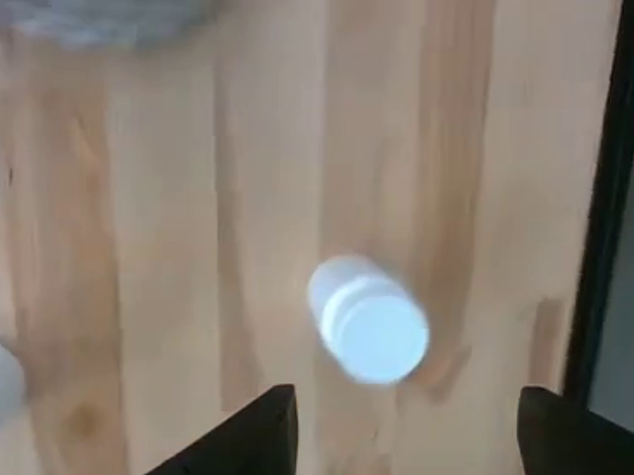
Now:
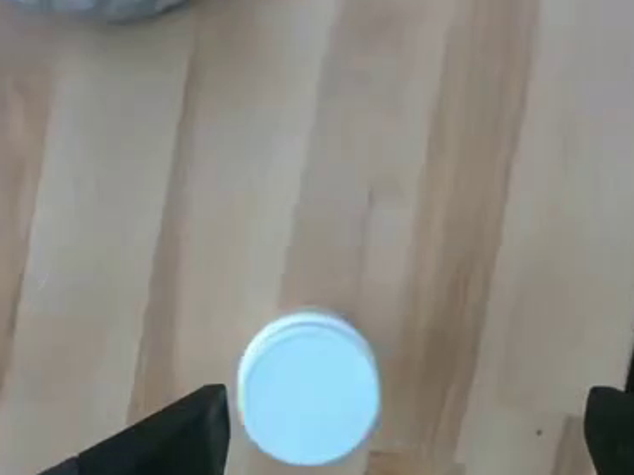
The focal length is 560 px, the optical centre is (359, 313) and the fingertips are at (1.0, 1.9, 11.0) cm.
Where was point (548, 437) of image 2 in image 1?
[527, 319]
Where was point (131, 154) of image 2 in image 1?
[181, 154]
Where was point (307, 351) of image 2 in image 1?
[377, 311]
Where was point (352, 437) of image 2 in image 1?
[412, 362]
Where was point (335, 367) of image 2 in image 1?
[396, 318]
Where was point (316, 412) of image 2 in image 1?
[387, 350]
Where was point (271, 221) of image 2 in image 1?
[303, 187]
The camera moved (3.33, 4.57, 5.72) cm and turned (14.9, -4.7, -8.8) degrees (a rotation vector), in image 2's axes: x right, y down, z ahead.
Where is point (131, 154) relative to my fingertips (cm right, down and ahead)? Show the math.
In image 1: (181, 154)
Lens distortion: small
With the camera's turn undone = (181, 154) rotated by (-14.9, 4.7, 8.8) degrees = (251, 285)
Shift in y = 285 - 154 = 131 px
Pixels from centre = 285 - 313 = -28 px
Depth = (focal length · move down - pixels from centre · move ahead) / shift = (560 · 4.57 - (-28) · 5.72) / 131 = (2559.2 - (-160.16)) / 131 = 2719.36 / 131 = 20.8 cm
Right of the camera = (x - centre x) · depth / focal length = (131 - 359) · 20.8 / 560 = -8.5 cm
Down from the camera = (y - centre y) · depth / focal length = (154 - 313) · 20.8 / 560 = -5.9 cm
Offset = (right, down, depth) - fingertips = (-8.5, -5.9, 20.8) - (1.0, 1.9, 11.0) = (-9.5, -7.8, 9.8) cm
Is that point where the fingertips would close? no
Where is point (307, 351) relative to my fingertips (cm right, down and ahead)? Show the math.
In image 1: (377, 311)
Lens distortion: small
With the camera's turn undone = (377, 311) rotated by (-14.9, 4.7, 8.8) degrees = (413, 466)
Shift in y = 466 - 351 = 115 px
Pixels from centre = 466 - 313 = 153 px
Depth = (focal length · move down - pixels from centre · move ahead) / shift = (560 · 4.57 - 153 · 5.72) / 115 = (2559.2 - 875.16) / 115 = 1684.04 / 115 = 14.6 cm
Right of the camera = (x - centre x) · depth / focal length = (307 - 359) · 14.6 / 560 = -1.4 cm
Down from the camera = (y - centre y) · depth / focal length = (351 - 313) · 14.6 / 560 = 1.0 cm
Offset = (right, down, depth) - fingertips = (-1.4, 1.0, 14.6) - (1.0, 1.9, 11.0) = (-2.4, -0.9, 3.6) cm
Is that point where the fingertips would close? no
